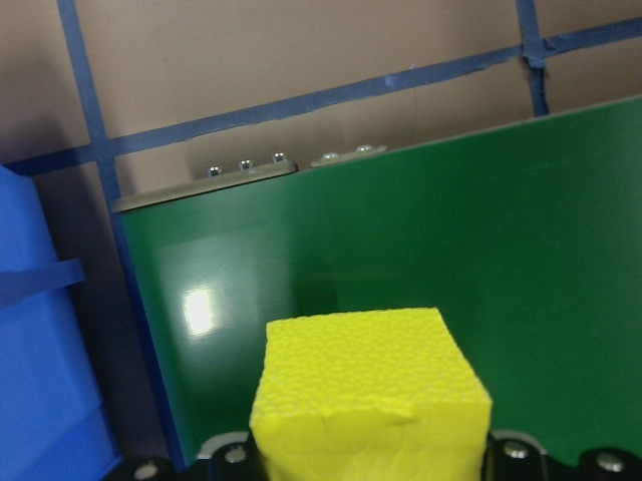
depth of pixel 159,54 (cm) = 25.7
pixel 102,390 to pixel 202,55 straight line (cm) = 20.2
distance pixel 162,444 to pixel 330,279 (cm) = 16.8
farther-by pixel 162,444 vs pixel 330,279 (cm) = 8.6
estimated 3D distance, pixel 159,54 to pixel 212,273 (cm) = 14.1
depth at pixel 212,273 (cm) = 19.1
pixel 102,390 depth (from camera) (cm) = 27.4
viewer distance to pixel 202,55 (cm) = 25.6
